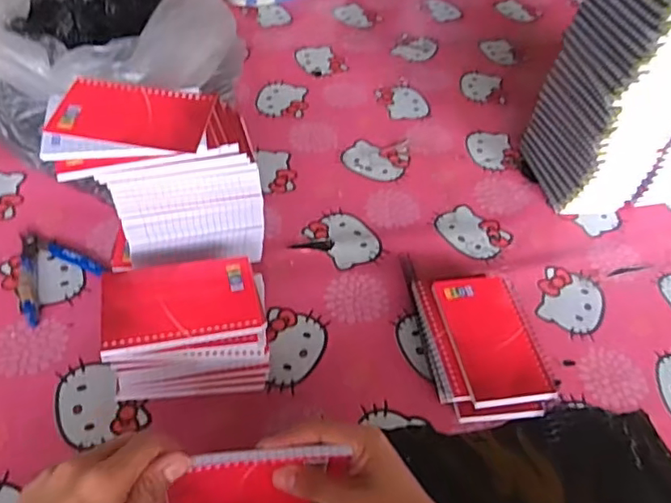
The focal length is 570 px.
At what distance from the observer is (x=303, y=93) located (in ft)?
2.743

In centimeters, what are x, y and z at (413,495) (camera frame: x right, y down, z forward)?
(5.5, 17.4, 42.6)

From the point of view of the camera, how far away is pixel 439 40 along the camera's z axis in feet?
3.225

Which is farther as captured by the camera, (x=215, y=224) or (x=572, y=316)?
(x=572, y=316)

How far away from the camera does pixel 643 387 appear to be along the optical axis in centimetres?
59.5

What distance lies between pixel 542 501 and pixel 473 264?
25.2 centimetres

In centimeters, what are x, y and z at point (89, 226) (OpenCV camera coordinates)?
(-27.6, -3.0, 62.8)

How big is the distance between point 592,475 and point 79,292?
1.673 ft

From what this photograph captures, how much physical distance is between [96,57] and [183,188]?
16.5cm

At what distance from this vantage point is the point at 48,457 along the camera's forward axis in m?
0.473

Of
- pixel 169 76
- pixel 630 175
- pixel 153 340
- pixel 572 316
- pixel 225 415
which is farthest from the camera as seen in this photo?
pixel 630 175

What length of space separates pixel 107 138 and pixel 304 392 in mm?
287

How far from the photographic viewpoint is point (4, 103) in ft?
1.903

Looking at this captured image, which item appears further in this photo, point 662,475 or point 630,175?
point 630,175

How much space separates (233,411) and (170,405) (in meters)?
0.056

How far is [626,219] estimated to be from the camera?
747 mm

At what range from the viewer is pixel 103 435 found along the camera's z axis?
0.491 meters

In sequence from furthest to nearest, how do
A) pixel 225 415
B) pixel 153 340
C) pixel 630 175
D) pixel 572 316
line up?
pixel 630 175, pixel 572 316, pixel 225 415, pixel 153 340

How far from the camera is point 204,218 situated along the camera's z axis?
54.9 centimetres

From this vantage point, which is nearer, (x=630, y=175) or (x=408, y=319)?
(x=408, y=319)

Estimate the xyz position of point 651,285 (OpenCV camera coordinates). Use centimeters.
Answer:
(36.4, 3.8, 68.1)

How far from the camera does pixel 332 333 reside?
1.914 ft

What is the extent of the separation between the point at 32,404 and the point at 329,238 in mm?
336
